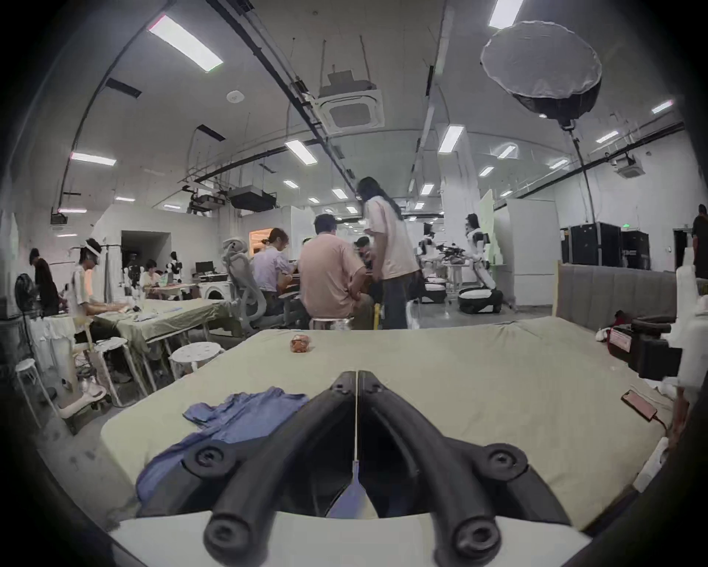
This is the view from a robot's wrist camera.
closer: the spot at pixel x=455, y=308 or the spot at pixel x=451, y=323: spot at pixel x=451, y=323
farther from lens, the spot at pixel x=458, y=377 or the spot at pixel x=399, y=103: spot at pixel x=399, y=103
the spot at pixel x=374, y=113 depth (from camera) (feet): 8.1
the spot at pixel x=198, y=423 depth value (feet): 1.3
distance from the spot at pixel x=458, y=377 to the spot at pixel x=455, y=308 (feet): 9.8
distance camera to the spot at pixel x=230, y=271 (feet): 5.2
